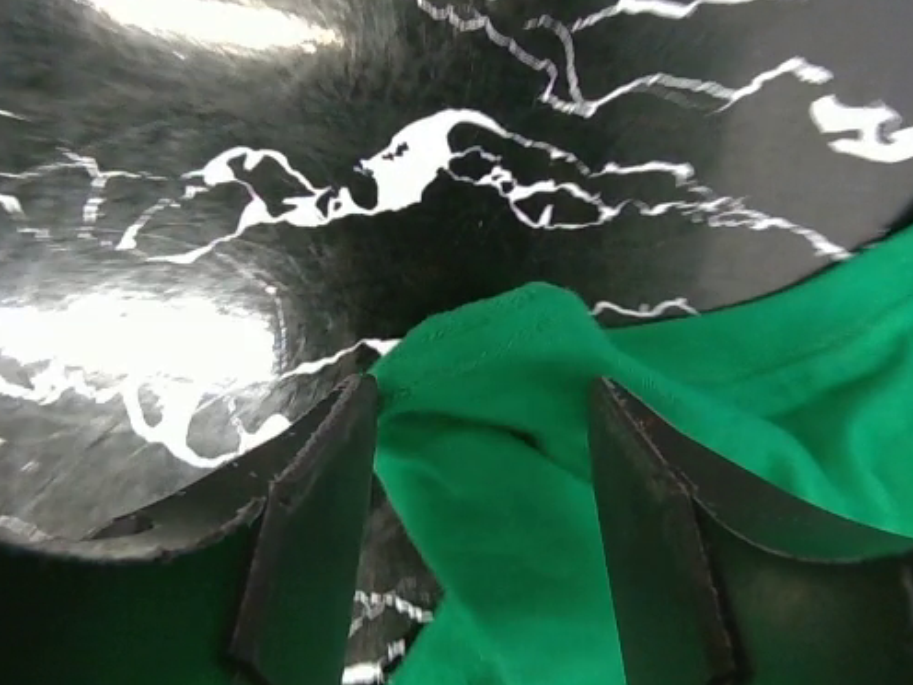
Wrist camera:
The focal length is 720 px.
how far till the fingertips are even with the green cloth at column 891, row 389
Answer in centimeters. around 1.8 cm
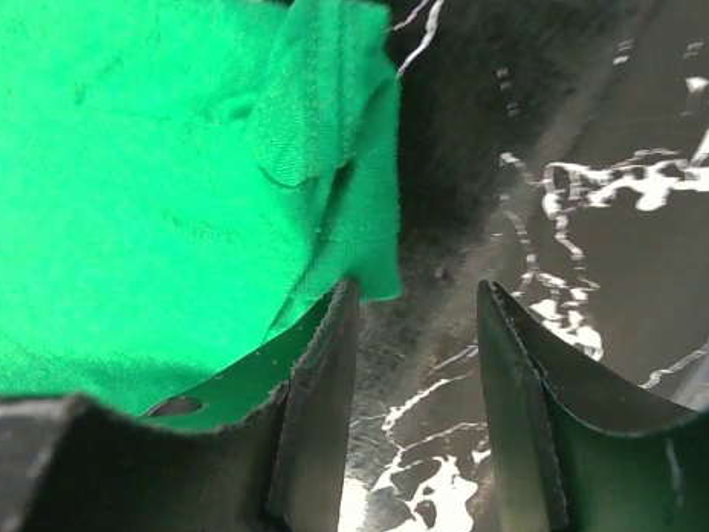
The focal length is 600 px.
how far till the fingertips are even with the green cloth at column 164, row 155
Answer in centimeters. around 2.2 cm
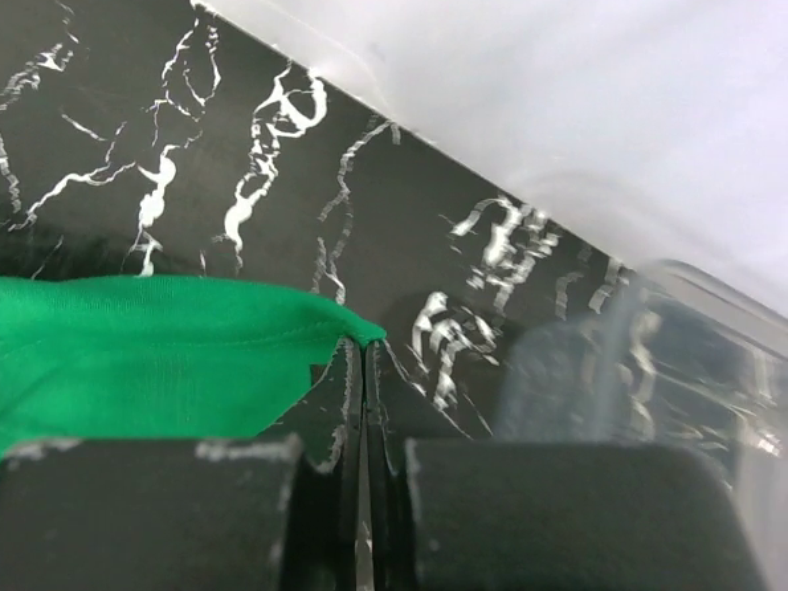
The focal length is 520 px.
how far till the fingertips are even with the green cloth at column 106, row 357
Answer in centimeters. around 1.8 cm
